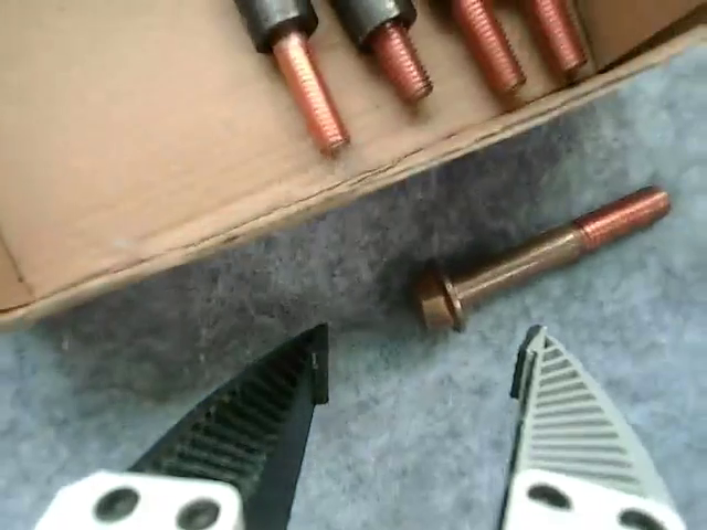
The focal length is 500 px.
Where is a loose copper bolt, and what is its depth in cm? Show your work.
Pixel: (541, 255)
Edges: (419, 307), (655, 221)
Apparent span = sqrt((655 - 419)^2 + (307 - 221)^2) = 251 px
Physical span ≈ 6.6 cm
Depth = focal length * physical span / apparent span = 500 * 6.6 / 251 = 13.1 cm
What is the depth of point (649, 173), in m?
0.132
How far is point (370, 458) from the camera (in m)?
0.138
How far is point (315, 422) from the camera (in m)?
0.136
